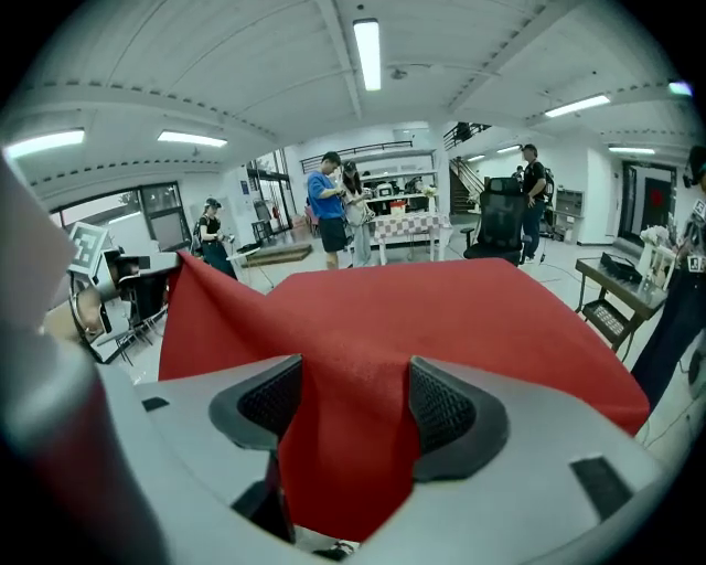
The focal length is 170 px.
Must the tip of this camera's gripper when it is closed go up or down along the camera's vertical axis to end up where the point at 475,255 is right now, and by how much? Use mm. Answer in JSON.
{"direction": "up", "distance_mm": 250}

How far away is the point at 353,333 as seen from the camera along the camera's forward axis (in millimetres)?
288

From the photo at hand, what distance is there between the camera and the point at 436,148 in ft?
8.161

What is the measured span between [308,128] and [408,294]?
13.366 ft

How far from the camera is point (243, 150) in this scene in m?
2.800

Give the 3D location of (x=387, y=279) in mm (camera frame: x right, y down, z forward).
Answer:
(90, 7, 457)

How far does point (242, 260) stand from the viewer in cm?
381.6

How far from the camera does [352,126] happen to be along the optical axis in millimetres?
2753

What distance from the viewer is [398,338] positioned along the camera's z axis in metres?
0.263

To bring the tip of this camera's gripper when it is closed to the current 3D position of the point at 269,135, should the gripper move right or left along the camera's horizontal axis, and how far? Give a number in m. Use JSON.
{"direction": "left", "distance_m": 1.765}

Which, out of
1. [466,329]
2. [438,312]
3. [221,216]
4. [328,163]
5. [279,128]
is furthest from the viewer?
[221,216]

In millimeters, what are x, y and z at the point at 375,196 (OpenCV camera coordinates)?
(380, -1506, 2942)

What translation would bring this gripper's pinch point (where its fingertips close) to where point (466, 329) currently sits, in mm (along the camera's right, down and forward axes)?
(197, 37, 143)

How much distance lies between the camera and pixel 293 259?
347.1cm

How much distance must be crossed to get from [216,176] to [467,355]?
556.2 cm

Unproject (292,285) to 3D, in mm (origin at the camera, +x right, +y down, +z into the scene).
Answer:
(-202, 26, 519)

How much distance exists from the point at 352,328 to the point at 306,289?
0.227 meters

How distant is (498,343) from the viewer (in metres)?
0.205

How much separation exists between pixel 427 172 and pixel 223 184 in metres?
4.975

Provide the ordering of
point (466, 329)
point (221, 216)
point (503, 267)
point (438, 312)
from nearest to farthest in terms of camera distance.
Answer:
1. point (466, 329)
2. point (438, 312)
3. point (503, 267)
4. point (221, 216)

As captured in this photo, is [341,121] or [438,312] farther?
[341,121]

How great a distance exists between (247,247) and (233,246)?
1.937 meters

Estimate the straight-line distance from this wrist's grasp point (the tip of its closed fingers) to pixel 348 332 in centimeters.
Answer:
19.3

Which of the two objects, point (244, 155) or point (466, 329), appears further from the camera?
point (244, 155)

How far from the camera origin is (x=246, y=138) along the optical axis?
236.7cm

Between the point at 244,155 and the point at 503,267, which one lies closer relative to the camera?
the point at 503,267

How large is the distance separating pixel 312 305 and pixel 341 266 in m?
2.447
